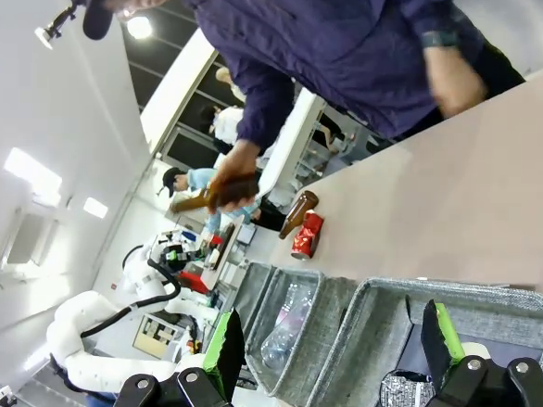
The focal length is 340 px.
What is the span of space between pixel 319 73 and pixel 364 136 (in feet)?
5.918

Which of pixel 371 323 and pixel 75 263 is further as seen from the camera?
pixel 75 263

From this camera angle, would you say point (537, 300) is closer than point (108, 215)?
Yes

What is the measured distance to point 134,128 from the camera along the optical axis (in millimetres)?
4444

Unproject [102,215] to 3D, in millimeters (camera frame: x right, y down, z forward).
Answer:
(-2476, 160, 4540)

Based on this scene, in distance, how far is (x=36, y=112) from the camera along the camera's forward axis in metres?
2.034

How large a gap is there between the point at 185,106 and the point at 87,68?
3.649 metres

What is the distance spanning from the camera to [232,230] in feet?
8.295

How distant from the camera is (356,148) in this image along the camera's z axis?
2353 mm

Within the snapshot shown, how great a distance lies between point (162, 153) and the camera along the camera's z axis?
603.2 cm

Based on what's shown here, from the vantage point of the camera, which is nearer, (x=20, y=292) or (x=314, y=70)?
(x=314, y=70)

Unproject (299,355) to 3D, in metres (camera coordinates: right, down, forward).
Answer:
(0.043, 0.225, 0.467)

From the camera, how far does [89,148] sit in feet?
10.780

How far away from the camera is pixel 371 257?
0.570 meters

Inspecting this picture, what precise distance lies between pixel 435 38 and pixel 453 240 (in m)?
0.325

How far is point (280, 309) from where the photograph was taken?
0.764 meters

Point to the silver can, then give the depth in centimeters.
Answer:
[408,390], 28.7 centimeters

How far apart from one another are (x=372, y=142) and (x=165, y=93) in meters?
4.822
